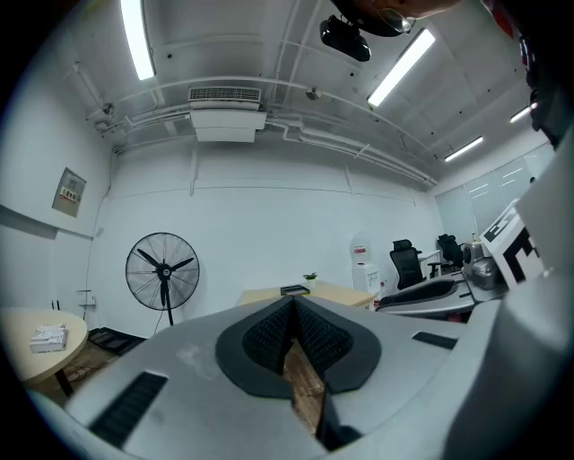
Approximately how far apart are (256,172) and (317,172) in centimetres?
99.8

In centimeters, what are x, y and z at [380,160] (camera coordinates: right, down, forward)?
(176.6, -136.3, 219.5)

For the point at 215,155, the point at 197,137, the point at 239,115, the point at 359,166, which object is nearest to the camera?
the point at 239,115

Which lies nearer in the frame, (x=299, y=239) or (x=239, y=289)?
(x=239, y=289)

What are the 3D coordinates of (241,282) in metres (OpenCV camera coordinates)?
(-0.571, 0.619, 1.494)

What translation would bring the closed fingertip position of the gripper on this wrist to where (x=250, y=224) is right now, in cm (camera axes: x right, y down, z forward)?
(-50.9, -12.9, 157.3)

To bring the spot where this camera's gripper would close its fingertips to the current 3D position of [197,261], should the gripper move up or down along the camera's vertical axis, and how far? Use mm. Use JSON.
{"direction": "down", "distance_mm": 296}

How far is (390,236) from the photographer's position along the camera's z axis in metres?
2.36

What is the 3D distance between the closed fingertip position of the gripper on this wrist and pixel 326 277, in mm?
1868

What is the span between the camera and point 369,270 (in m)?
1.70

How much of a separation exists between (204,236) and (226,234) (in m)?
0.27

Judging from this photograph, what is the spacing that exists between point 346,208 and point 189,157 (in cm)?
261.4

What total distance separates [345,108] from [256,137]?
1.70 metres

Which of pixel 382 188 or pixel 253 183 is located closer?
pixel 253 183

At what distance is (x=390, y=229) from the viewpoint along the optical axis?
2.40m

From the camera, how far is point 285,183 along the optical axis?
1.96m

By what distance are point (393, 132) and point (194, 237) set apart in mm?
4554

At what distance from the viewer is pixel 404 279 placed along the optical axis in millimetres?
1508

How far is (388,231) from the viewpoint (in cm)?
237.6

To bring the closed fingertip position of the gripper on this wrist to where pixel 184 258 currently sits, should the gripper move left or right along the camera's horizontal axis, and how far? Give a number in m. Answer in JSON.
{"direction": "left", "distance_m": 1.104}

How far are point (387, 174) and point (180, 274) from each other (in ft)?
14.40

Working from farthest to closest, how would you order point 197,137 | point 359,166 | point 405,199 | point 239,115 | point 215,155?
point 405,199, point 359,166, point 215,155, point 197,137, point 239,115

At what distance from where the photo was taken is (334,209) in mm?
2095

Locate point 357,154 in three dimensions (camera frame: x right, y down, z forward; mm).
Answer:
(1177, -1333, 2059)

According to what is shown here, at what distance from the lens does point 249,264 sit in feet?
5.15

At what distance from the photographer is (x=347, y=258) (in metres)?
1.96

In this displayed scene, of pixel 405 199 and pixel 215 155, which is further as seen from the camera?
pixel 405 199
